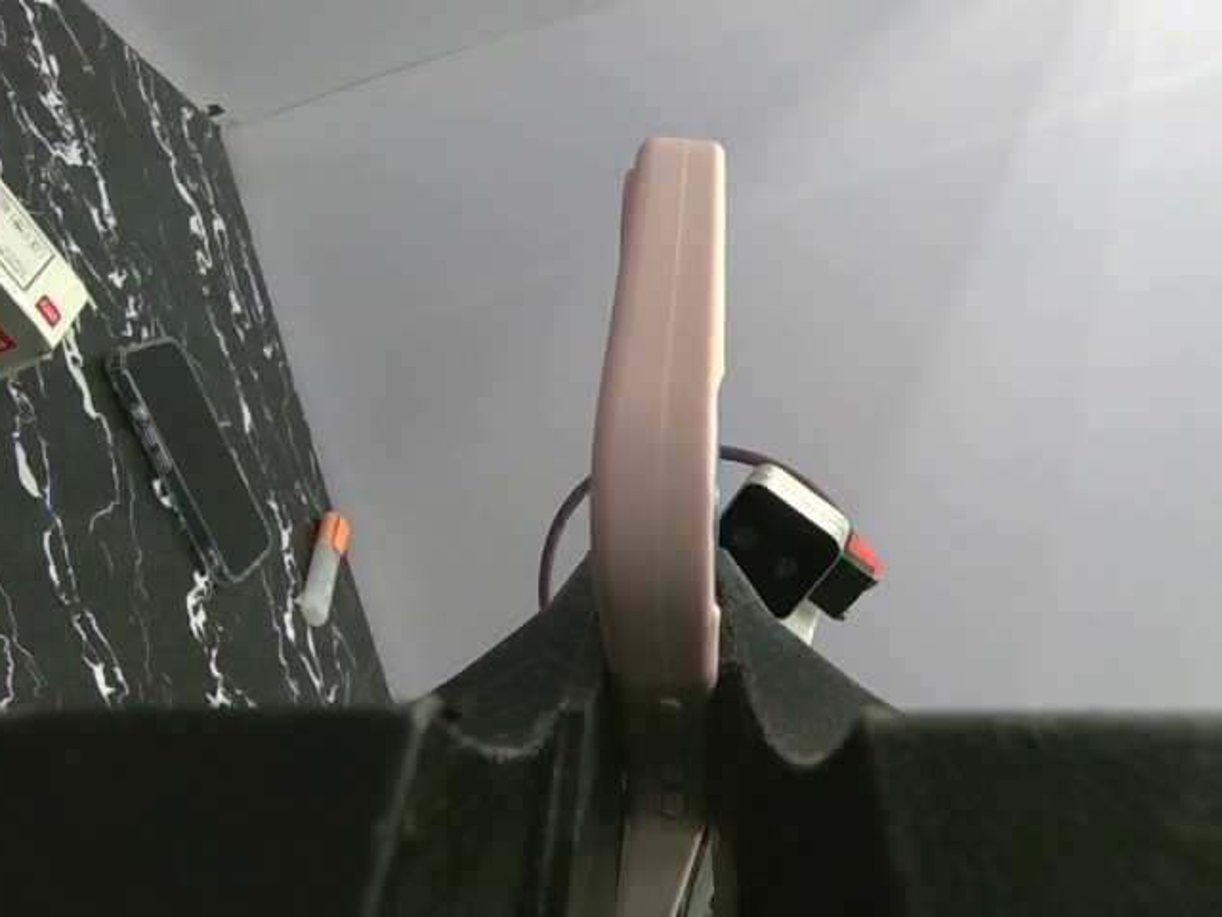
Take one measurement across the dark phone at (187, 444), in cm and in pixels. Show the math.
Actual size ≈ 15.1 cm
Edge pixels: (137, 344), (250, 569)
Size in pixels = √((250 - 137)² + (569 - 344)²) = 252 px
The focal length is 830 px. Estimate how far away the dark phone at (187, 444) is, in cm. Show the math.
Depth = focal length × actual size / size in pixels = 830 × 15.1 / 252 = 49.7 cm
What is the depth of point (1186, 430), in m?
0.77
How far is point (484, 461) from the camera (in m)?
0.76
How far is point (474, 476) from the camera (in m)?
0.76
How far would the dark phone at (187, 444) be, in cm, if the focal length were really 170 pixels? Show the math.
Depth = focal length × actual size / size in pixels = 170 × 15.1 / 252 = 10.2 cm
